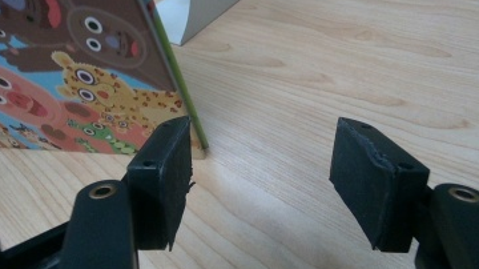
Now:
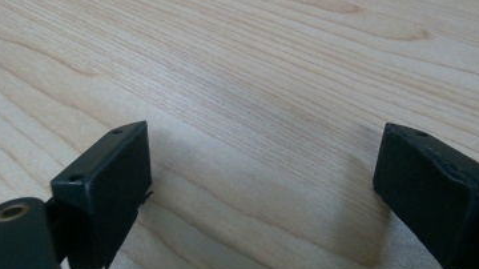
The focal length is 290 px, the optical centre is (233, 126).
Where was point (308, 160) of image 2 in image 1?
hidden
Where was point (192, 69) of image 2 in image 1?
[269, 151]
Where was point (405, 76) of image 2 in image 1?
[447, 160]
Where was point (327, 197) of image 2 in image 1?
[381, 259]
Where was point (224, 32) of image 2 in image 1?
[293, 122]
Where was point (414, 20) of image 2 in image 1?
[454, 111]
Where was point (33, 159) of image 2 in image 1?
hidden
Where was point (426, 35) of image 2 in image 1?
[466, 124]
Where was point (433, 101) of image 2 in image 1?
[474, 182]
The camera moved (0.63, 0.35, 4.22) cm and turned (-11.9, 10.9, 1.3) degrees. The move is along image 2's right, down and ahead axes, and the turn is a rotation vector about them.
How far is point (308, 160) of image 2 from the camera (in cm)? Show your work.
Same point in image 1: hidden, so can't triangulate
Depth by eye: about 10.4 cm
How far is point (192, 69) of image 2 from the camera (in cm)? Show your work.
Same point in image 1: (269, 151)
Lens distortion: small
Corrected for the turn = (269, 151) rotated by (11.9, -10.9, -1.3) degrees = (213, 90)
Parallax in x = 213 - 192 = 21 px
Pixels from centre = 213 - 233 = -20 px
Depth = (focal length * move right - pixels from centre * move ahead) / parallax = (290 * 0.63 - (-20) * 4.22) / 21 = (182.7 - (-84.4)) / 21 = 267.1 / 21 = 12.7 cm
